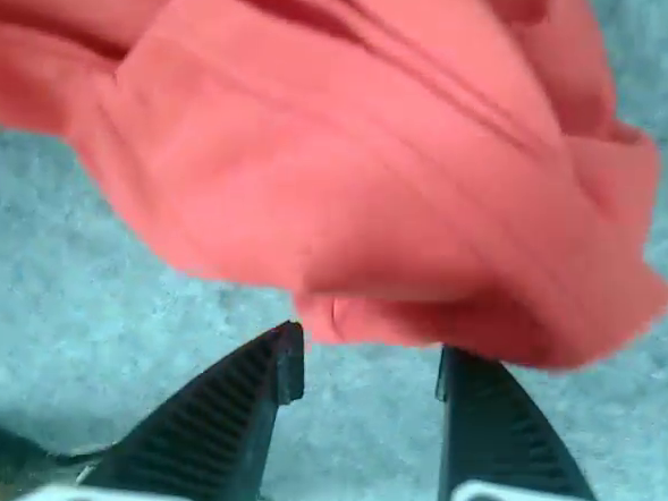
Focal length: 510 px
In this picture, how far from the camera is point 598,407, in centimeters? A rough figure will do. 22 cm.
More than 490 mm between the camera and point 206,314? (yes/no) No.
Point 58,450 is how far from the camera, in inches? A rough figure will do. 10 in.
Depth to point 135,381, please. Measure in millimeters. 231 mm.
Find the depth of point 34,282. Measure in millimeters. 205 mm.
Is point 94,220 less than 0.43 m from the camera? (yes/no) Yes.
